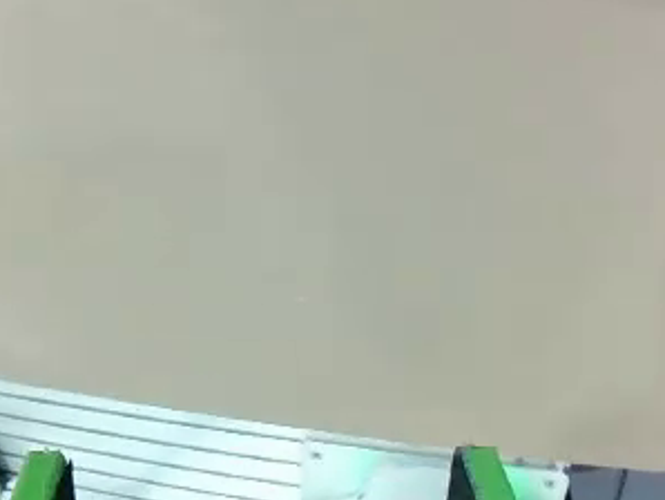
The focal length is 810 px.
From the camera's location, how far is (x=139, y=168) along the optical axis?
467mm

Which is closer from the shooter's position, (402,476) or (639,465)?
(639,465)

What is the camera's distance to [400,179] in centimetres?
44.1

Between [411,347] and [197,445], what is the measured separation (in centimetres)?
33.5

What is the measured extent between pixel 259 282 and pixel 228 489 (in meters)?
0.357

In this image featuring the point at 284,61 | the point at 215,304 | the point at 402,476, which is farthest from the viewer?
the point at 402,476

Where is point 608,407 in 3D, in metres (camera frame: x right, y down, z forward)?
(0.174, 0.096, 0.484)

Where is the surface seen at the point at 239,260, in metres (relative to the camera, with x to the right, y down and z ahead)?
(-0.055, 0.006, 0.484)

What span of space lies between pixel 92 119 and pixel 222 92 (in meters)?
0.083

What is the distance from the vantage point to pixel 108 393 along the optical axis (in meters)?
0.555

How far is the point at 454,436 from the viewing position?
0.515 metres

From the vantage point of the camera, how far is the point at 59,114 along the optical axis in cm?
45.9

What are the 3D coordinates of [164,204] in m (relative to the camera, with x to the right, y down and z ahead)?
(-0.100, -0.028, 0.476)

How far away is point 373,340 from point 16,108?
0.260m

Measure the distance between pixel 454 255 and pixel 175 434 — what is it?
0.401m

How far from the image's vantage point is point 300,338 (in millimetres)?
502

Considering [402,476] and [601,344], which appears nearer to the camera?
[601,344]

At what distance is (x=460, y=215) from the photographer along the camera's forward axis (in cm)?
44.5

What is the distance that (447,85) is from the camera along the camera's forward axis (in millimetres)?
413

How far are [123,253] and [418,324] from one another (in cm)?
18.8

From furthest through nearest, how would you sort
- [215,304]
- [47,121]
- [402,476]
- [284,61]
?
[402,476] → [215,304] → [47,121] → [284,61]

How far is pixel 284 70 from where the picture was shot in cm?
42.4

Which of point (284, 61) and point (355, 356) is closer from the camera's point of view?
point (284, 61)
